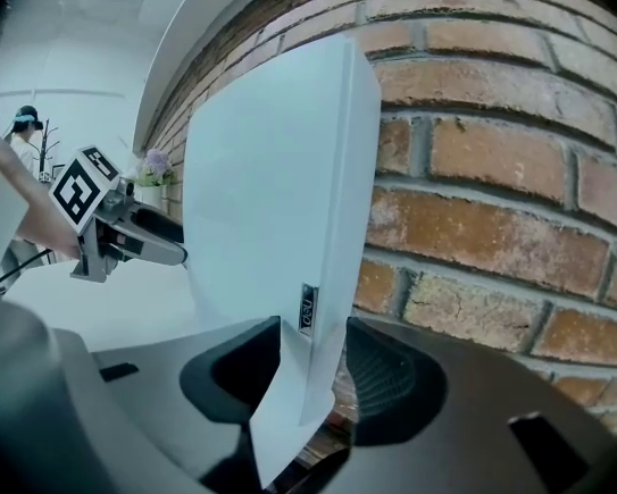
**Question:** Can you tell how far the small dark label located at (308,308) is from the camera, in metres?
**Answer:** 0.102 metres

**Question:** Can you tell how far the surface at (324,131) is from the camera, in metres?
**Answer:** 0.080 metres

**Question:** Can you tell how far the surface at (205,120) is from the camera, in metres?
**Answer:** 0.138 metres

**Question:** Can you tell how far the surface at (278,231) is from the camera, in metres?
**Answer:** 0.106 metres

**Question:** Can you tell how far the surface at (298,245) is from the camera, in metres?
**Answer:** 0.100 metres

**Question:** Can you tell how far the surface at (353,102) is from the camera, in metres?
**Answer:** 0.073 metres

